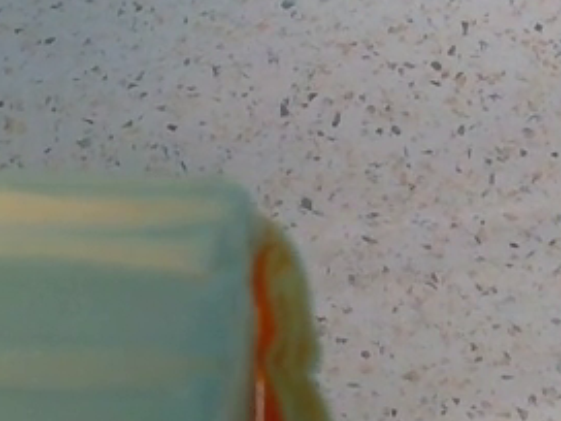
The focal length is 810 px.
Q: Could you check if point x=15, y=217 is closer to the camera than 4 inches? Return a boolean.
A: False
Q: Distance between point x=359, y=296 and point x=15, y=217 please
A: 4.0 inches
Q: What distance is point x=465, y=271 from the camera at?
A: 9.1 inches
